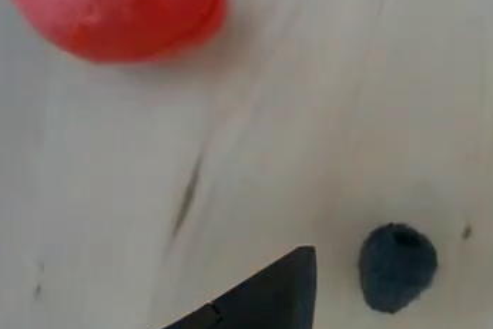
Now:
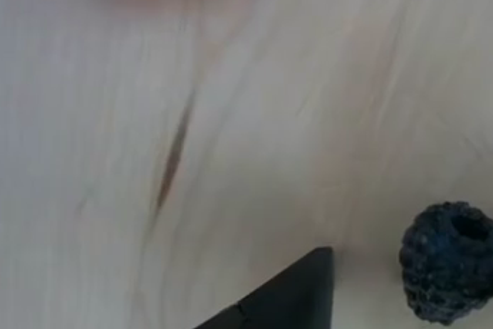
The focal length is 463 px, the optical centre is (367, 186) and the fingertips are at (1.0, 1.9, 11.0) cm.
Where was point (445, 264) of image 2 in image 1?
[387, 265]
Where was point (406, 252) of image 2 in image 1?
[361, 259]
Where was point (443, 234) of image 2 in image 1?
[385, 244]
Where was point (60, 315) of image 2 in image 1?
[91, 319]
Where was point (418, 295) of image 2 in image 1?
[369, 290]
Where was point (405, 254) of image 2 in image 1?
[360, 260]
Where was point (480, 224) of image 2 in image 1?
[415, 238]
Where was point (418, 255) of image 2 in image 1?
[368, 260]
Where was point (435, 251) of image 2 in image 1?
[379, 256]
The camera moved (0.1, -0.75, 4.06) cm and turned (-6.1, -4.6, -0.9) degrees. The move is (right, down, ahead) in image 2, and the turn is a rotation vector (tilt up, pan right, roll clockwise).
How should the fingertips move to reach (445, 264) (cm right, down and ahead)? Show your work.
Match in image 1: (387, 265)
Lens distortion: small
Corrected for the turn = (387, 265) rotated by (6.1, 4.6, 0.9) degrees = (423, 216)
Parallax in y = 216 - 264 = -48 px
Pixels from centre = 216 - 186 = 30 px
Depth = (focal length × move down - pixels from centre × move ahead) / parallax = (463 × (-0.75) - 30 × 4.06) / (-48) = (-347.25 - 121.8) / (-48) = -469.05 / (-48) = 9.8 cm
Right of the camera = (x - centre x) × depth / focal length = (445 - 367) × 9.8 / 463 = 1.7 cm
Down from the camera = (y - centre y) × depth / focal length = (264 - 186) × 9.8 / 463 = 1.7 cm
Offset = (right, down, depth) - fingertips = (1.7, 1.7, 9.8) - (1.0, 1.9, 11.0) = (0.7, -0.2, -1.2) cm
Is that point where the fingertips would close? yes
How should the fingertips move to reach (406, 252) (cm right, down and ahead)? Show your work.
Match in image 1: (361, 259)
Lens distortion: small
Corrected for the turn = (361, 259) rotated by (6.1, 4.6, 0.9) degrees = (397, 209)
Parallax in y = 209 - 252 = -43 px
Pixels from centre = 209 - 186 = 23 px
Depth = (focal length × move down - pixels from centre × move ahead) / parallax = (463 × (-0.75) - 23 × 4.06) / (-43) = (-347.25 - 93.38) / (-43) = -440.63 / (-43) = 10.2 cm
Right of the camera = (x - centre x) × depth / focal length = (406 - 367) × 10.2 / 463 = 0.9 cm
Down from the camera = (y - centre y) × depth / focal length = (252 - 186) × 10.2 / 463 = 1.5 cm
Offset = (right, down, depth) - fingertips = (0.9, 1.5, 10.2) - (1.0, 1.9, 11.0) = (-0.1, -0.4, -0.8) cm
Is that point where the fingertips would close? yes
